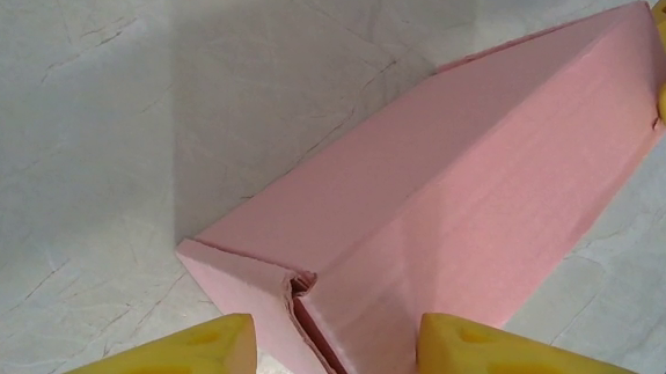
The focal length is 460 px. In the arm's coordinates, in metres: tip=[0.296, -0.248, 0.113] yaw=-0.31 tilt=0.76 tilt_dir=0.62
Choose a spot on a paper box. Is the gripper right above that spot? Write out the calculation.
Paper box: pixel (456, 197)
Spot straight below the gripper: (336, 339)
Offset right in the image ≈ 0.028 m
Offset up in the image ≈ 0.029 m
Image right, in the arm's axes = (cos(yaw), sin(yaw)) = (cos(-0.31), sin(-0.31)) = (0.952, -0.305)
Image up, in the arm's axes = (-sin(yaw), cos(yaw)) = (0.305, 0.952)
Move = offset right · image right + offset up · image up = 0.028 · (0.952, -0.305) + 0.029 · (0.305, 0.952) = (0.036, 0.019) m
Goal = tip + move = (0.296, -0.248) + (0.036, 0.019) = (0.332, -0.229) m
Distance to move = √(0.036² + 0.019²) = 0.041 m
Lined up (within 0.02 m)? 0.041 ≥ 0.02, so no
